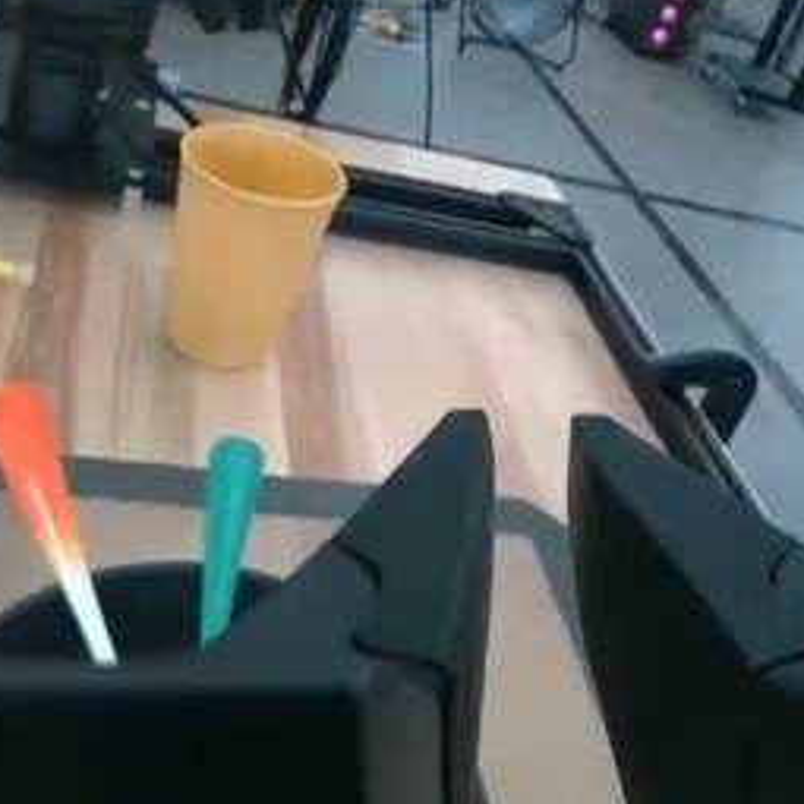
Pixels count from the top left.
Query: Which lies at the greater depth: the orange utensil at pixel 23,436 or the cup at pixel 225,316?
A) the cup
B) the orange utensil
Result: A) the cup
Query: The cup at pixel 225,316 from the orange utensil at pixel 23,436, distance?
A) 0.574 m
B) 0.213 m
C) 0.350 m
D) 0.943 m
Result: B) 0.213 m
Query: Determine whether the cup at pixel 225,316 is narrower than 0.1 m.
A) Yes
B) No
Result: A) Yes
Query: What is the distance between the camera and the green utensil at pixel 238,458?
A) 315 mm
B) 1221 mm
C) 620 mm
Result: A) 315 mm
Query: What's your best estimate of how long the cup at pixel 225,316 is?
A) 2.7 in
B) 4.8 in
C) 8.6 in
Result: B) 4.8 in
